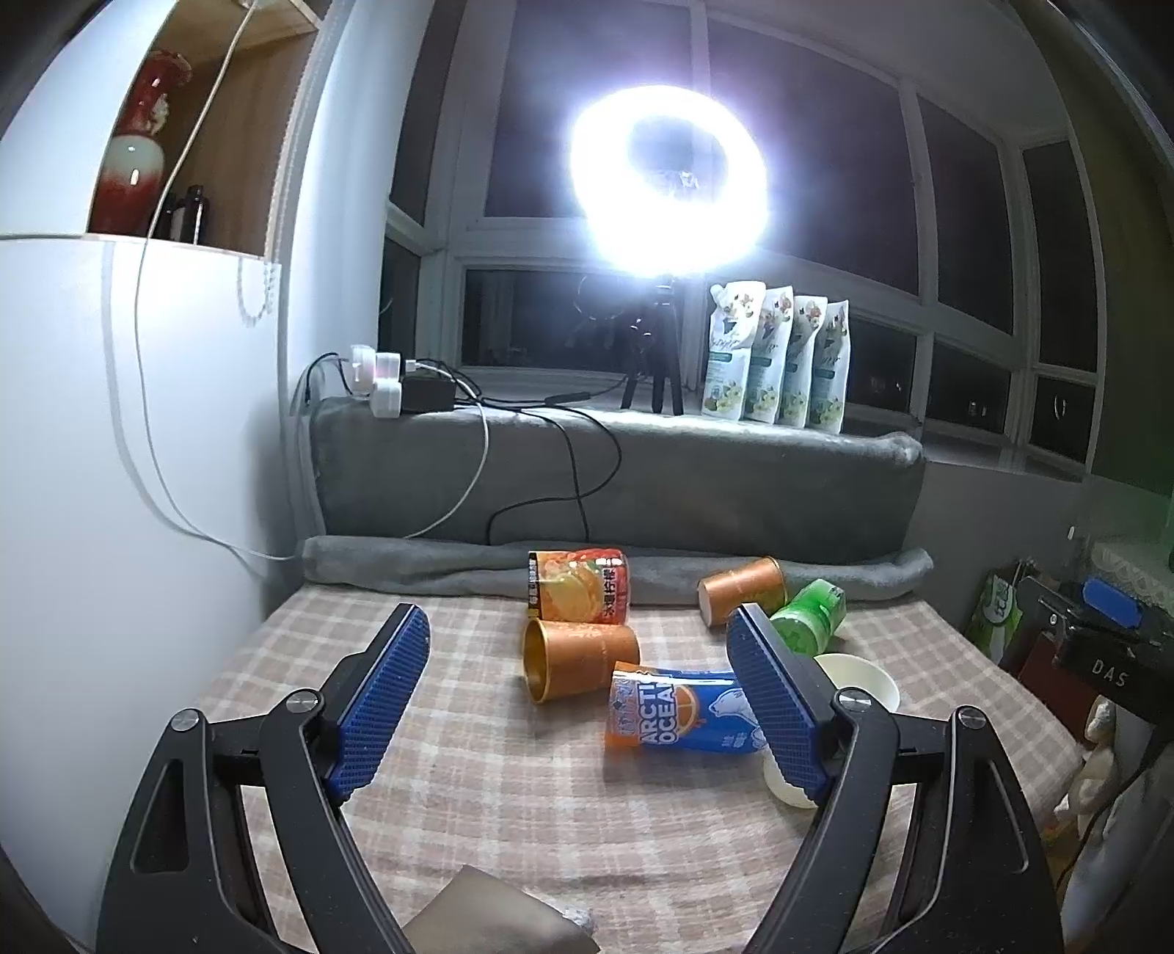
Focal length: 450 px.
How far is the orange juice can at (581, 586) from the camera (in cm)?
41.9
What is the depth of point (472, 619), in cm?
45.0
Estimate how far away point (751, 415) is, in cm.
69.3
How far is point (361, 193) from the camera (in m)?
0.567
